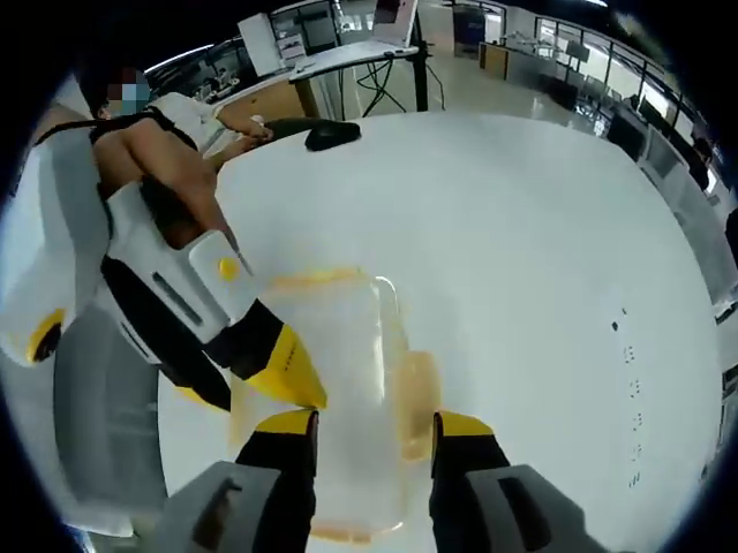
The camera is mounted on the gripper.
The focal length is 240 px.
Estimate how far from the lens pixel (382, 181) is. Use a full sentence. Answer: The depth of pixel (382, 181) is 30.3 cm.
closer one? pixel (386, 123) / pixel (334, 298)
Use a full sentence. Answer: Comparing pixel (386, 123) with pixel (334, 298), the nearer to the camera is pixel (334, 298).
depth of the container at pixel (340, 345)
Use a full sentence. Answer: The range from the camera to the container at pixel (340, 345) is 21.5 cm.
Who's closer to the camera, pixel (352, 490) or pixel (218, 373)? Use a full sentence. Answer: Out of pixel (352, 490) and pixel (218, 373), closest to the camera is pixel (218, 373).
